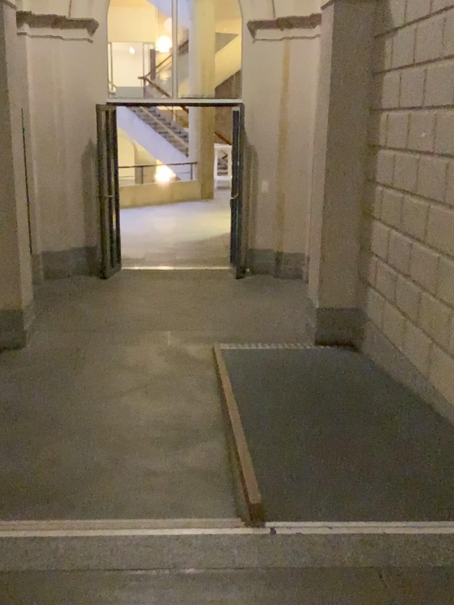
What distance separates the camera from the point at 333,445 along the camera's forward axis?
176 inches

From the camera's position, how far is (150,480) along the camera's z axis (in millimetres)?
4656

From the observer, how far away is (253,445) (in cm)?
438

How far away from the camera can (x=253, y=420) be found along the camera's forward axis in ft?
15.9

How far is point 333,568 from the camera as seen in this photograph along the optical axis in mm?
3049

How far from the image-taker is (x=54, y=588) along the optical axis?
2.86m

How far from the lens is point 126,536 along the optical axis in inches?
127

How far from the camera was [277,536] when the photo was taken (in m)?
3.28
